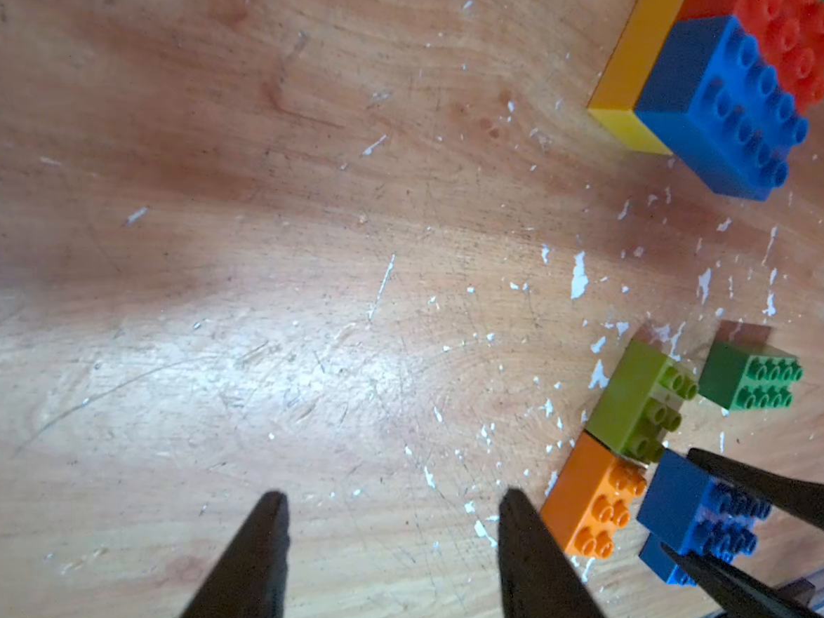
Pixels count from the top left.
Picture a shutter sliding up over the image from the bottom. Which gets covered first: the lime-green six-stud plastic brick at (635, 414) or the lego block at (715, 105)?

the lime-green six-stud plastic brick

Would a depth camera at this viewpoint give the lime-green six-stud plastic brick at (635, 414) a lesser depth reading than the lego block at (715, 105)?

no

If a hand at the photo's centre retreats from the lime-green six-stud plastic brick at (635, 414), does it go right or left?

left

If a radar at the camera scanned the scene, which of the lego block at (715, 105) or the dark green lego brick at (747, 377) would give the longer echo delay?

the dark green lego brick

